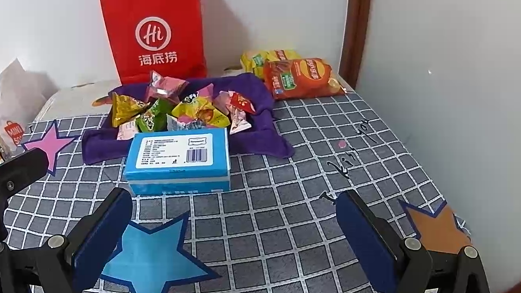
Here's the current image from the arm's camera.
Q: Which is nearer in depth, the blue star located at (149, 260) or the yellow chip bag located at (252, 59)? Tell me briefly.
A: Looks like the blue star.
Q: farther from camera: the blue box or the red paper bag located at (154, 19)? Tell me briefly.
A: The red paper bag is the farther one.
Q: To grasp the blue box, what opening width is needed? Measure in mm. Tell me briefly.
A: Looks like 98mm.
